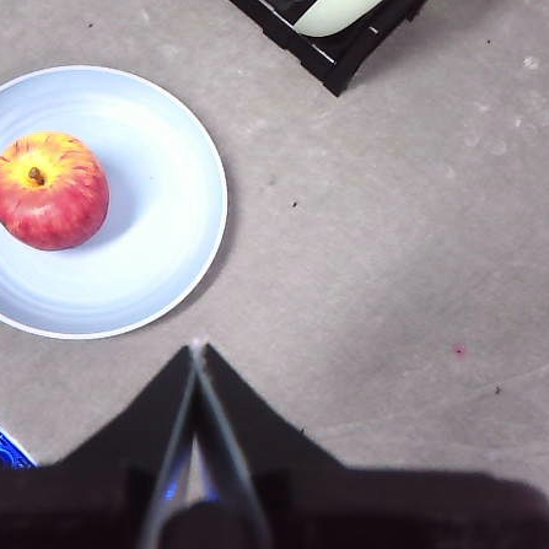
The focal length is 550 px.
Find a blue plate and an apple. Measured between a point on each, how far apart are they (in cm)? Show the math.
Blue plate: at (154, 218), depth: about 40.5 cm
Apple: at (48, 188), depth: about 32.9 cm
Gap in the image plane: about 5.8 cm
Depth gap = 40.5 - 32.9 = 7.6 cm
Straight-line distance = sqrt(gap in the image plane^2 + depth gap^2) = sqrt(5.8^2 + 7.6^2) = 9.6 cm
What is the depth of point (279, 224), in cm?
41.8
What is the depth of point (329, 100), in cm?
45.2
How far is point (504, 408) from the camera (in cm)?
39.9
